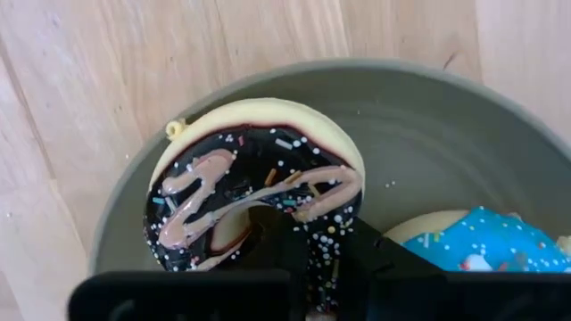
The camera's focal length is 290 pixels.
Depth to the surface at (476, 14), please.
4.2 inches
how far away is the surface at (79, 305) from the camera in this shot
1.4 inches
What distance separates the surface at (333, 135) from the camera?
3.3 inches
Estimate, in the real 3D scene, the distance from the surface at (476, 14) to the surface at (79, 305).
5.6 inches
please estimate depth for the surface at (350, 196)
3.2 inches
How far is it from the surface at (350, 196) over to the surface at (385, 79)?
2.1 inches
What distance separates the surface at (519, 96) from the camera?
4.4 inches
So how far is the surface at (519, 96) from the surface at (333, 135)?
3.3 inches
